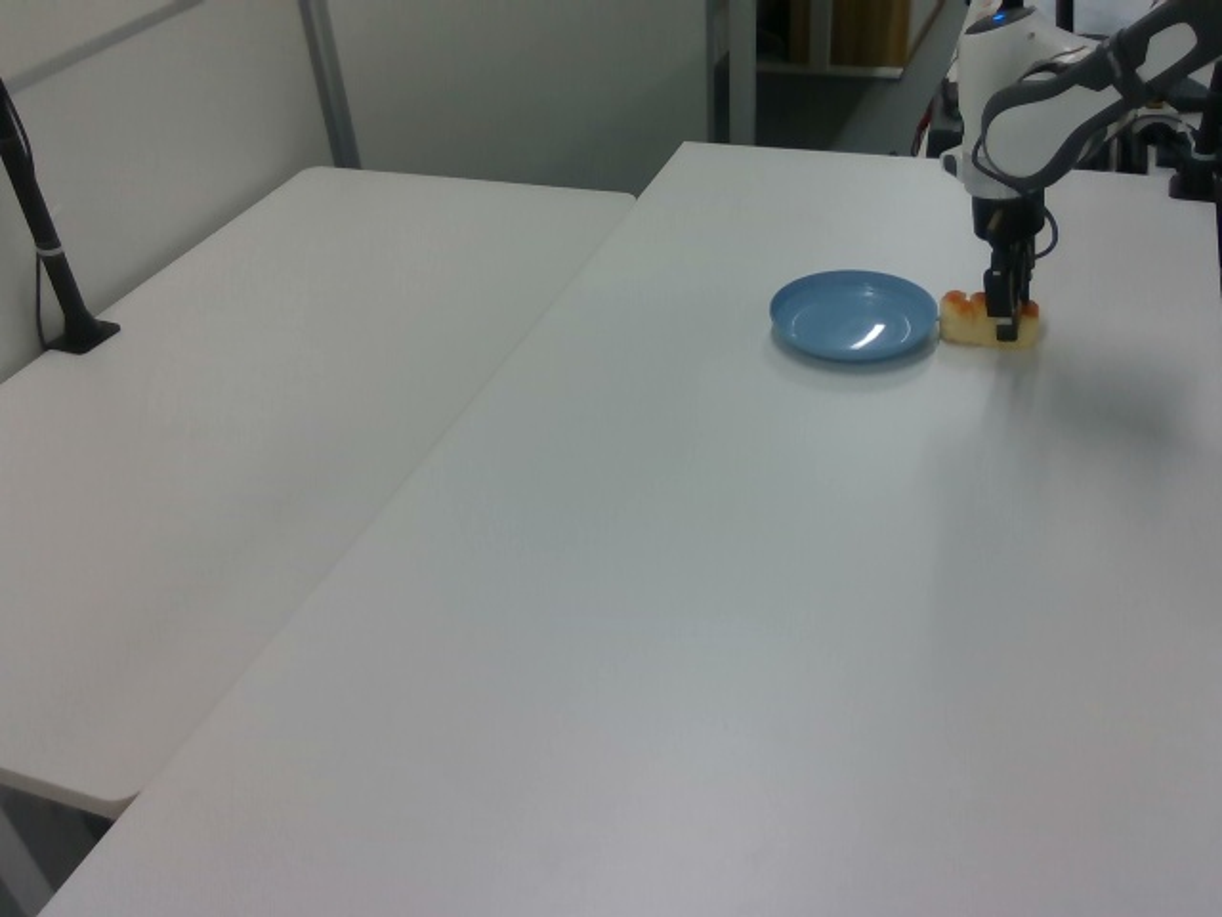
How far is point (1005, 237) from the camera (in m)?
1.263
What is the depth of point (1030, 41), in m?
1.139
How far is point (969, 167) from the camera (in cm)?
124.2
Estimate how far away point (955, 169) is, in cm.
129.0
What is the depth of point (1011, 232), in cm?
125.7
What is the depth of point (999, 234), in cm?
126.3
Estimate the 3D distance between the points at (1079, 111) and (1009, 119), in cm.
6.4
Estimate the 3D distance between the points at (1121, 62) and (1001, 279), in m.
0.302
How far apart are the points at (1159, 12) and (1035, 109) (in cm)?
12.9
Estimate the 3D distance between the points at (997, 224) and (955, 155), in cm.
9.1
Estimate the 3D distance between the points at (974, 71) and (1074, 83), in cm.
15.8
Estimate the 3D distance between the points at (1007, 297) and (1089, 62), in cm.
30.6
